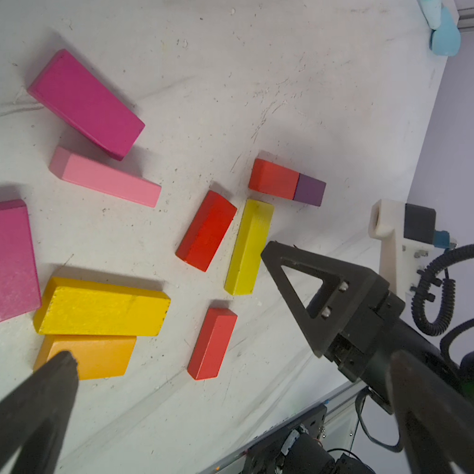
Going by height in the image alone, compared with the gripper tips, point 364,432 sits lower.
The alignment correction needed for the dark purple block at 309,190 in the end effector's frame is 8.5 cm to the right and 7.3 cm down.
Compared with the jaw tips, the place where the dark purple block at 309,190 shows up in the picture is higher.
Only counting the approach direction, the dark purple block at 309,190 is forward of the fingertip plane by 25.9 cm.
